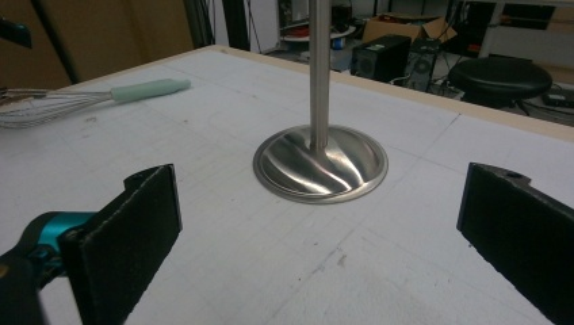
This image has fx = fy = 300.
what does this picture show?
a gripper's black jaws are open over a white tabletop, with a shiny metal stand ahead of them and a whisk off to the left.

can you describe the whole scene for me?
a white work table fills most of the view, with a round-based silver metal stand near the middle and a whisk with a pale green handle lying on the left. two black gripper jaws stick in from the left and right sides. behind the table there's a cluttered room with a black round stool, an open cardboard box and some dark equipment on the floor.

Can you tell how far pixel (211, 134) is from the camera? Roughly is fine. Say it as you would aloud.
Thirty-nine centimetres

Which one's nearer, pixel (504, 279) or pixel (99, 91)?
Pixel (504, 279)

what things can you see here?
a whisk with a pale green handle, a metal stand with a round base, a white table, two black gripper jaws, a black stool, and some boxes and equipment in the background.

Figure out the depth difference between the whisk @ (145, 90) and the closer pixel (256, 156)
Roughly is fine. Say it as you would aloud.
Sixteen centimetres

